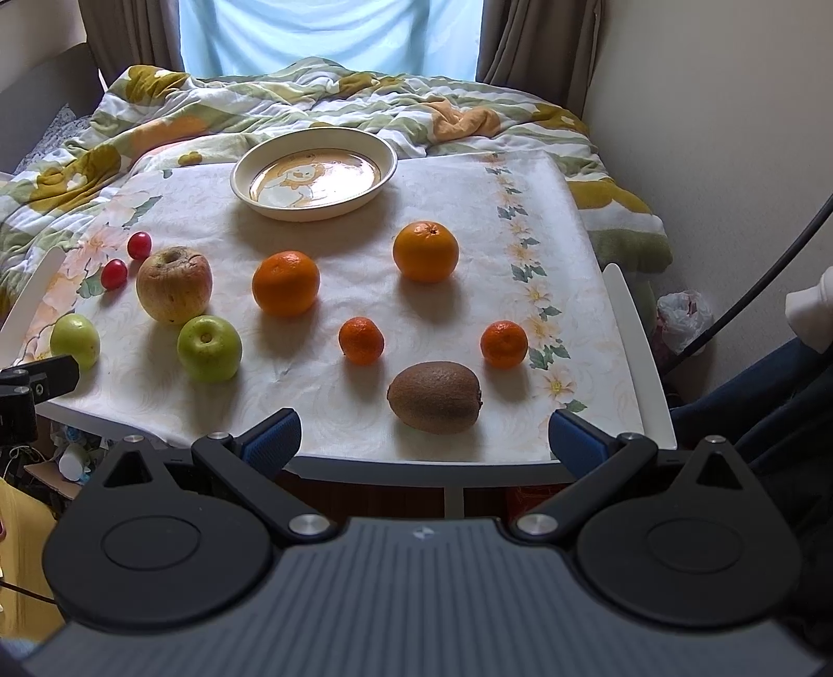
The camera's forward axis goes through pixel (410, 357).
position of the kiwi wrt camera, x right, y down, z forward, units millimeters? (9, 49, 239)
